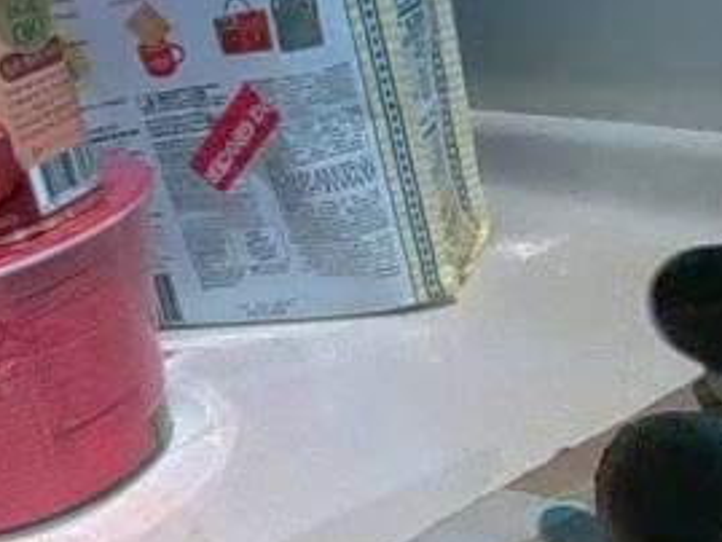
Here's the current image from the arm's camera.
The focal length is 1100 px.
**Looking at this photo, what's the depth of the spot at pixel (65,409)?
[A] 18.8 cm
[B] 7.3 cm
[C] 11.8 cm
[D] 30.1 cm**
D

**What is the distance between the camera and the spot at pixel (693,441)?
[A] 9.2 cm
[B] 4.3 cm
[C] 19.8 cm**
A

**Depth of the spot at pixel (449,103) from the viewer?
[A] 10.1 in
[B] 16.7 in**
B

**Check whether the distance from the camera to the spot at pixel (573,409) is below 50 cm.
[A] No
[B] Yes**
B

